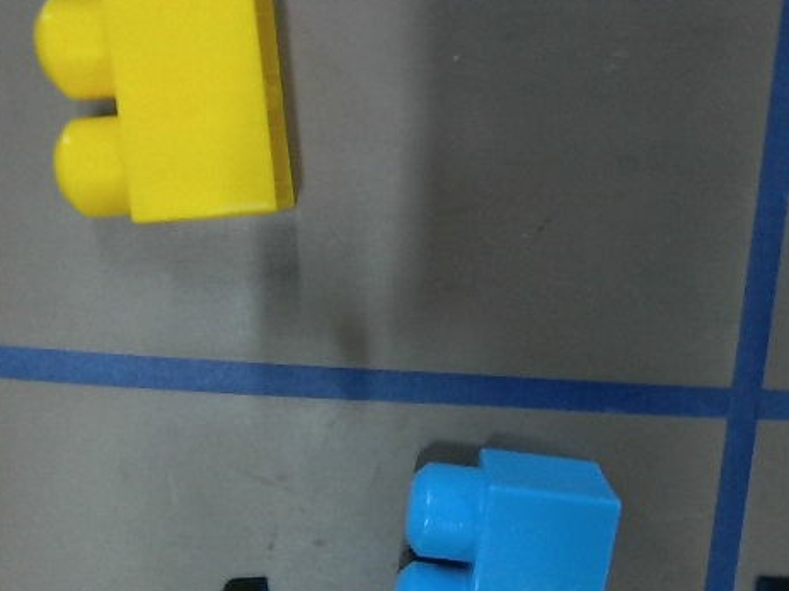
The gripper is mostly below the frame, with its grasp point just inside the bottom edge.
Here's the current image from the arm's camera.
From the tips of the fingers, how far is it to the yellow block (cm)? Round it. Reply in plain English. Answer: Distance from the claw tips to the yellow block is estimated at 15 cm.
